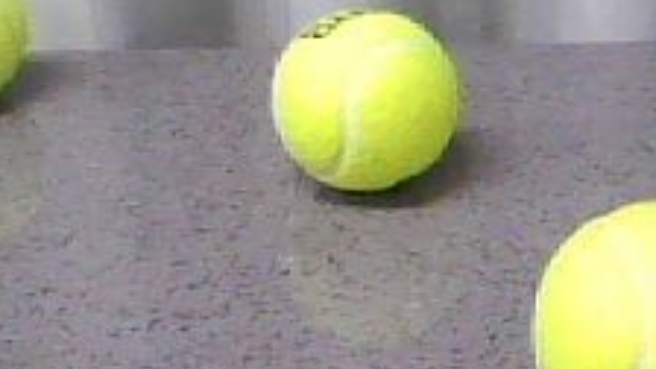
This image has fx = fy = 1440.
**Measure the width of the yellow ball at (367, 92) from the image.**
2.7 inches

